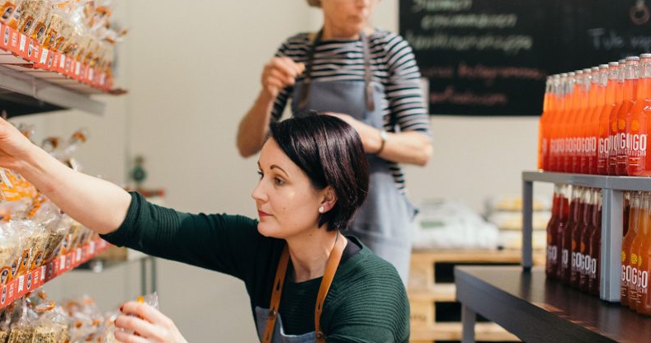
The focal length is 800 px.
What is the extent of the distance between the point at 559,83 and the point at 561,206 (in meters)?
0.37

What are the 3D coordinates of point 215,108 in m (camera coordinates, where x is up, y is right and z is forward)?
(0.36, -0.62, 4.54)

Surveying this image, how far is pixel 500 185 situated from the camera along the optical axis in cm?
451

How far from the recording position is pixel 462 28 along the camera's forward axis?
4409 millimetres

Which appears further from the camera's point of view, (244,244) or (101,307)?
(101,307)

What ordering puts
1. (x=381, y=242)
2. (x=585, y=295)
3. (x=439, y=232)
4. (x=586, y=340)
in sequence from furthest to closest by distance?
(x=439, y=232)
(x=381, y=242)
(x=585, y=295)
(x=586, y=340)

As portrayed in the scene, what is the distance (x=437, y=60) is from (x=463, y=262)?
3.73 feet

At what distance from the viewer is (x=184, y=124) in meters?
4.54

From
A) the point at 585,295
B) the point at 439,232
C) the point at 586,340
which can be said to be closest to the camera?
the point at 586,340

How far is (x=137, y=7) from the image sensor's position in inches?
176

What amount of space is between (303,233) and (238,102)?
2.71 metres

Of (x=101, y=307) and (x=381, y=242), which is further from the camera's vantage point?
(x=101, y=307)

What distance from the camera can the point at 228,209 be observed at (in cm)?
455

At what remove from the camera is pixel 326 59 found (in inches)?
110

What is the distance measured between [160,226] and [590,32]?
316cm

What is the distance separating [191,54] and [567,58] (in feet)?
6.77

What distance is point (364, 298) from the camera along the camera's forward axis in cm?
180

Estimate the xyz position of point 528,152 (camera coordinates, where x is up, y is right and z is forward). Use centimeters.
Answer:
(10, 113, 452)

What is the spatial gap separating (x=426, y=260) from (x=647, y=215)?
2000 mm

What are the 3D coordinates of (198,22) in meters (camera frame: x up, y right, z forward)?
(0.84, -0.72, 4.51)

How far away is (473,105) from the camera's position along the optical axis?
4.42 meters

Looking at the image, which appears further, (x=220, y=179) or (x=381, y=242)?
(x=220, y=179)

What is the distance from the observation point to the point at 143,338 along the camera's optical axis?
1.52m
